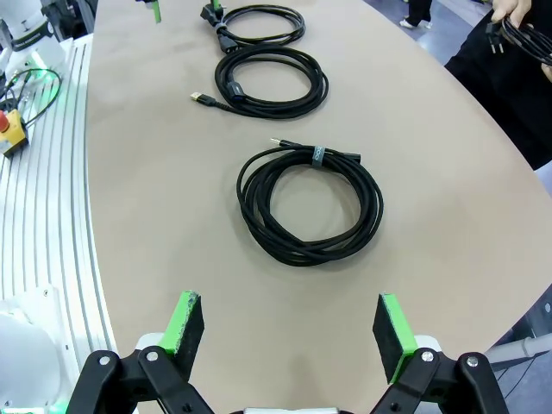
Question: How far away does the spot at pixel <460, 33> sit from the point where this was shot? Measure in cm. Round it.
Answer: approximately 240 cm

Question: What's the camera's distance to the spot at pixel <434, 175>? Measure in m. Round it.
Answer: approximately 0.35 m

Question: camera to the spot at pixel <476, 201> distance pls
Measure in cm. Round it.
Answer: approximately 33 cm

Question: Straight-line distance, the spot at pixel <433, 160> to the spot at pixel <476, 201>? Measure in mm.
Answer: approximately 76 mm

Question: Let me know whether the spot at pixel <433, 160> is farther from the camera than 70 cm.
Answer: nope

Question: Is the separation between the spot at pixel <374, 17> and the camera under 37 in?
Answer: yep

